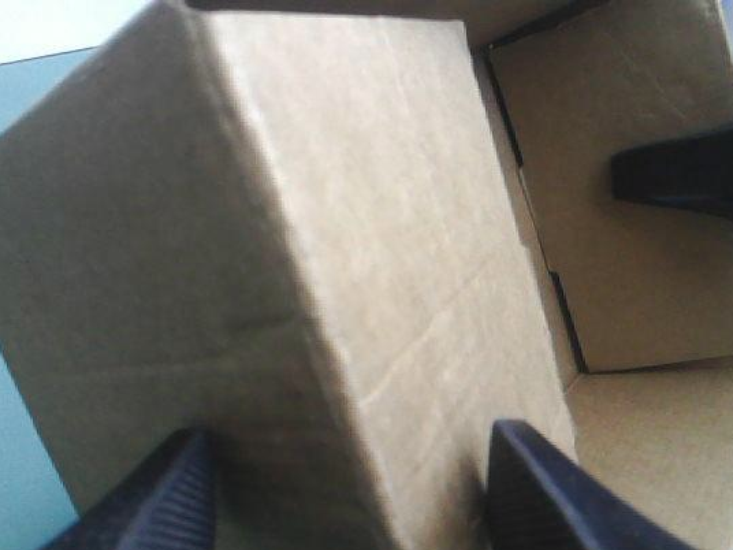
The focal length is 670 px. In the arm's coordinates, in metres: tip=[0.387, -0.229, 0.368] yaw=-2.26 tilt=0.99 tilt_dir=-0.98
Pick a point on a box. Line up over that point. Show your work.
Box: pixel (268, 229)
Spot straight below the gripper: (352, 472)
Error right in the picture ~ -0.029 m
Error up in the picture ~ 0.019 m
Picture right, in the arm's axes = (cos(yaw), sin(yaw)) = (cos(-2.26), sin(-2.26)) = (-0.636, -0.772)
Picture up, in the arm's axes = (-sin(yaw), cos(yaw)) = (0.772, -0.636)
Move = error right * picture right + error up * picture up = -0.029 * (-0.636, -0.772) + 0.019 * (0.772, -0.636) = (0.033, 0.010) m
Goal = tip + move = (0.387, -0.229) + (0.033, 0.010) = (0.420, -0.219) m
Distance to move = sqrt(0.033**2 + 0.010**2) = 0.034 m
Lined up to begin with (within 0.02 m)? 0.034 >= 0.02, so no
